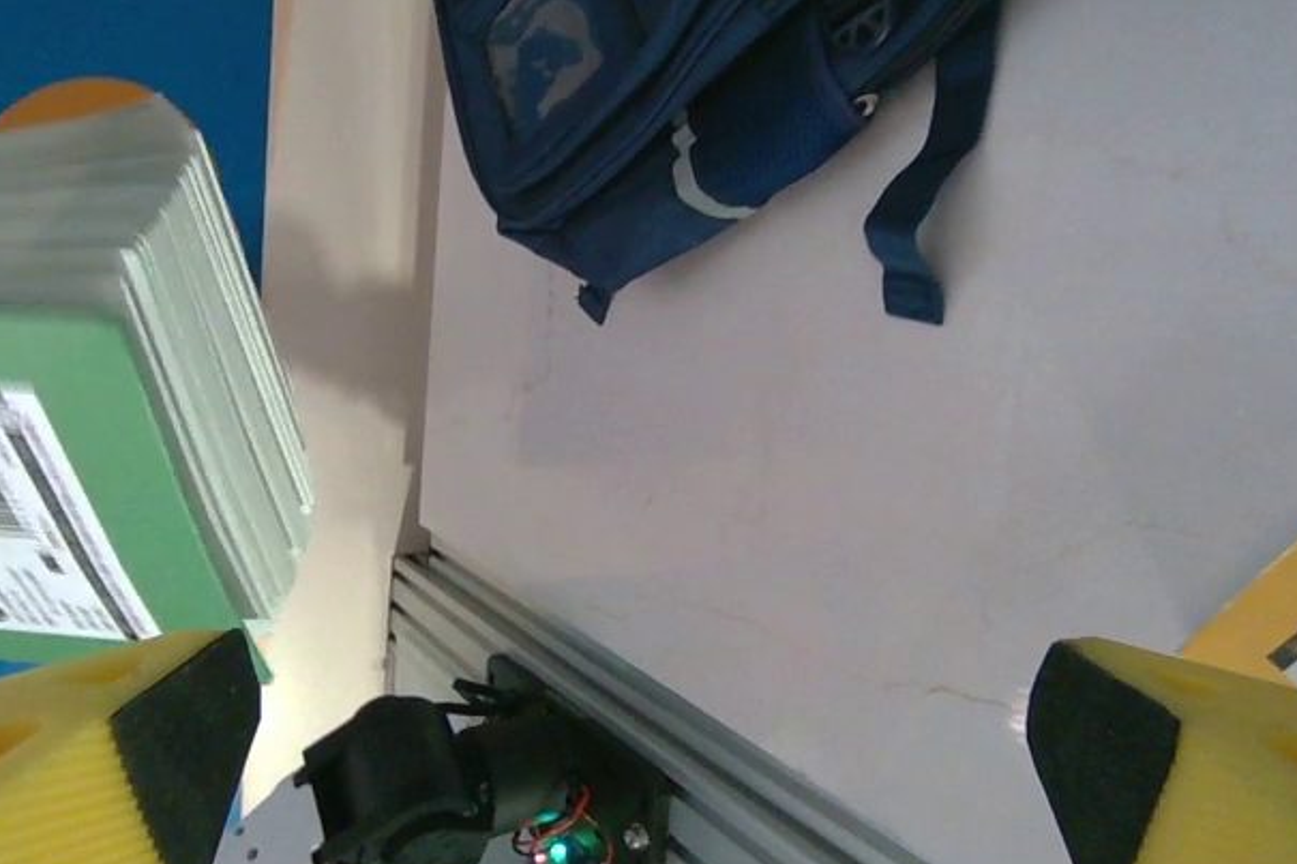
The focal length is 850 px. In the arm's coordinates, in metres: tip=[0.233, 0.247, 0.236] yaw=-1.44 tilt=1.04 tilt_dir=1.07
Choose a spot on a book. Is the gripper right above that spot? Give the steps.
Book: at (131, 496)
Going straight down, the gripper lands at: (1293, 539)
Gap right in the image ≈ -0.086 m
Gap up in the image ≈ 0.014 m
Image right, in the arm's axes = (cos(yaw), sin(yaw)) = (cos(-1.44), sin(-1.44)) = (0.130, -0.991)
Image up, in the arm's axes = (-sin(yaw), cos(yaw)) = (0.991, 0.130)
Move = gap right · image right + gap up · image up = -0.086 · (0.130, -0.991) + 0.014 · (0.991, 0.130) = (0.003, 0.087) m
Target = tip + move = (0.233, 0.247) + (0.003, 0.087) = (0.236, 0.334) m
Distance to move = √(0.003² + 0.087²) = 0.087 m
Lined up (within 0.02 m)? 0.087 ≥ 0.02, so no
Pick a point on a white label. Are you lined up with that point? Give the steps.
White label: at (37, 567)
Going straight down, the gripper lands at: (1293, 539)
Gap right in the image ≈ -0.111 m
Gap up in the image ≈ 0.000 m
Image right, in the arm's axes = (cos(yaw), sin(yaw)) = (cos(-1.44), sin(-1.44)) = (0.130, -0.991)
Image up, in the arm's axes = (-sin(yaw), cos(yaw)) = (0.991, 0.130)
Move = gap right · image right + gap up · image up = -0.111 · (0.130, -0.991) + 0.000 · (0.991, 0.130) = (-0.014, 0.110) m
Target = tip + move = (0.233, 0.247) + (-0.014, 0.110) = (0.219, 0.357) m
Distance to move = √((-0.014)² + 0.110²) = 0.111 m
Lined up (within 0.02 m)? 0.111 ≥ 0.02, so no
